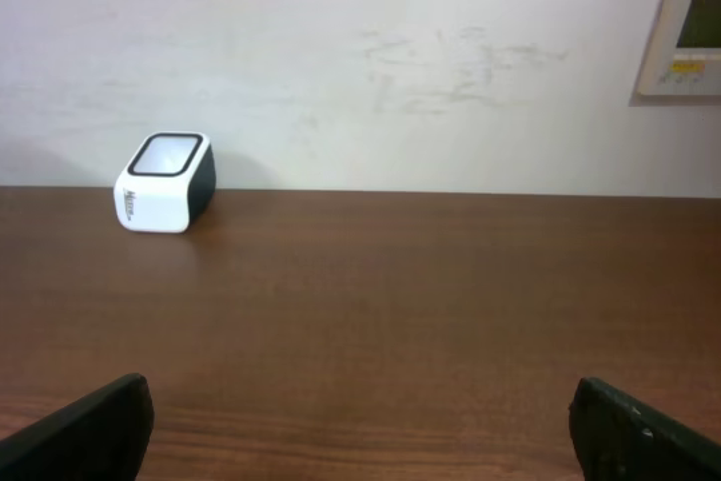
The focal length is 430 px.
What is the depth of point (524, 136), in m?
0.587
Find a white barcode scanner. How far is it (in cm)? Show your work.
Pixel: (166, 181)
Edge pixels: (116, 182), (215, 182)
Size in pixels = 215 − 116 = 99 px
Actual size ≈ 12.1 cm
Depth = focal length × actual size ÷ size in pixels = 430 × 12.1 ÷ 99 = 52.6 cm
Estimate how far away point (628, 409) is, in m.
0.076
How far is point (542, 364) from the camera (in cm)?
33.5
